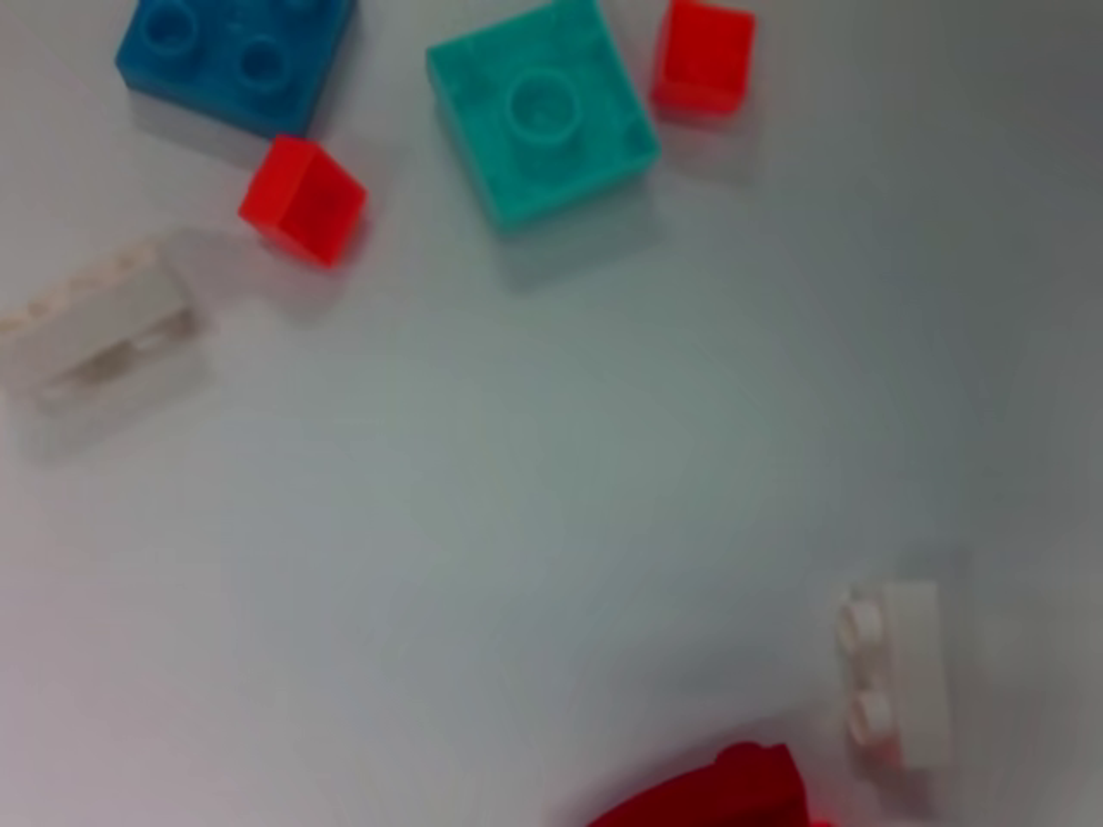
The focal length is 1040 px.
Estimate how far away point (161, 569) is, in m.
0.18
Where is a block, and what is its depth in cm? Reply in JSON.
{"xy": [545, 119], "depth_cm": 18.6}
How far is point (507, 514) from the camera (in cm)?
18.5
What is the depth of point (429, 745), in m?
0.18
